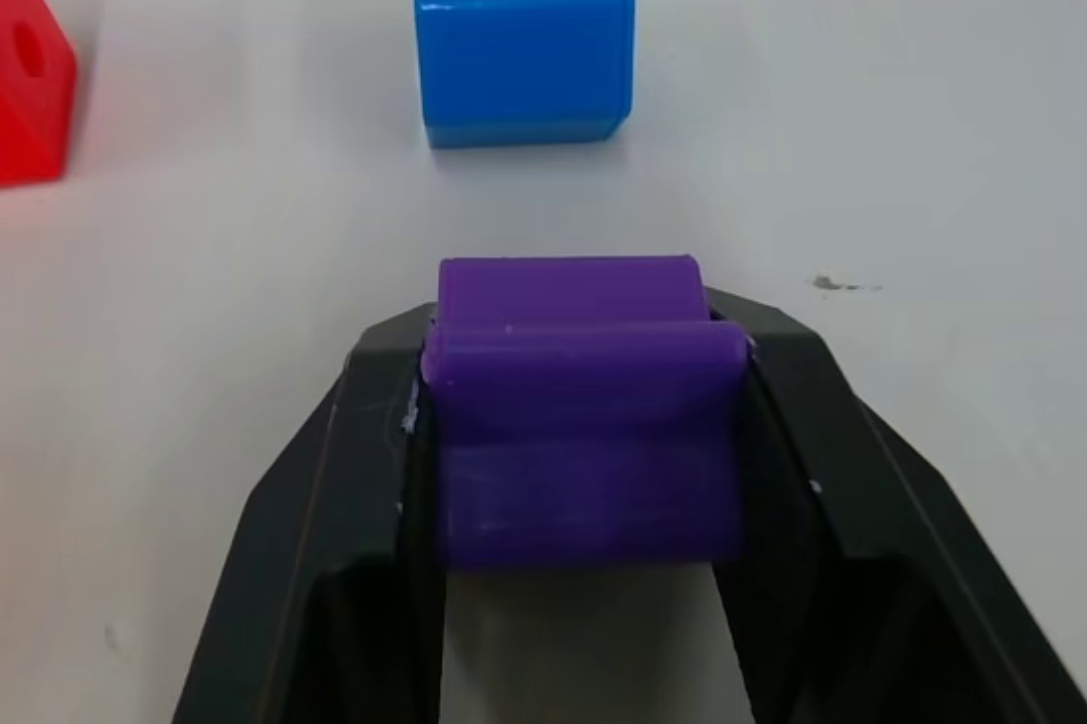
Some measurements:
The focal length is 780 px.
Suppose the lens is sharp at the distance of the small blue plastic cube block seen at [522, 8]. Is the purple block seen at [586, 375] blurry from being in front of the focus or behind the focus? in front of the focus
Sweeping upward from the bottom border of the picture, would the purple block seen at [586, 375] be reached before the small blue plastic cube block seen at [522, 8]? yes
